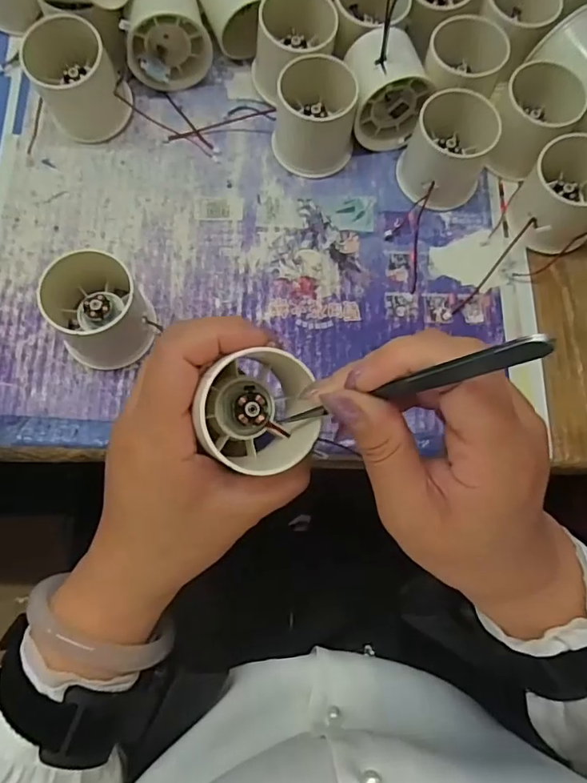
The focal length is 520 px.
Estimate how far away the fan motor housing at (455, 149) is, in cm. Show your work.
Edges: (480, 95), (427, 208)
Real size ≈ 8.2 cm
Size in pixels = √((480 - 427)² + (208 - 95)²) = 125 px
Depth = focal length · real size / size in pixels = 520 · 8.2 / 125 = 34.1 cm
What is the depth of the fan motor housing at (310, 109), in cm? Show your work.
Edges: (322, 54), (311, 179)
Real size ≈ 8.5 cm
Size in pixels = √((322 - 311)² + (179 - 54)²) = 125 px
Depth = focal length · real size / size in pixels = 520 · 8.5 / 125 = 35.4 cm
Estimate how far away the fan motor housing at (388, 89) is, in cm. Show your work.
Edges: (391, 27), (390, 150)
Real size ≈ 8.3 cm
Size in pixels = √((391 - 390)² + (150 - 27)²) = 123 px
Depth = focal length · real size / size in pixels = 520 · 8.3 / 123 = 35.1 cm
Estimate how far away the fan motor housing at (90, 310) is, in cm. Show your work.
Edges: (61, 256), (134, 363)
Real size ≈ 7.6 cm
Size in pixels = √((134 - 61)² + (363 - 256)²) = 130 px
Depth = focal length · real size / size in pixels = 520 · 7.6 / 130 = 30.4 cm
